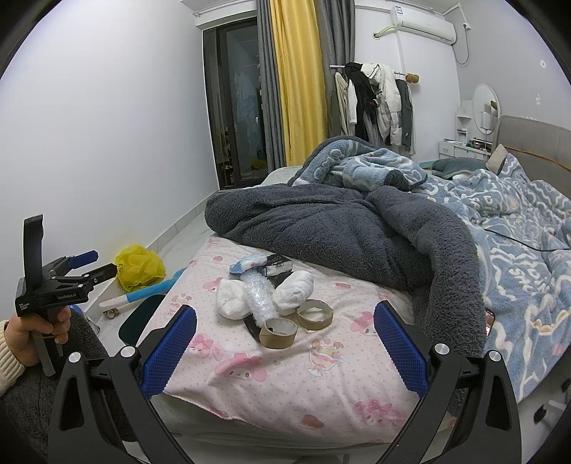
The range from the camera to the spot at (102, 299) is 36 in.
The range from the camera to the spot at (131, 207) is 48 in.
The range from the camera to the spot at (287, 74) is 66 in.
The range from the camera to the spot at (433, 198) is 26 in.
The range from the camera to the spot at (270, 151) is 82 in.
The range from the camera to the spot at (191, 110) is 72 in.
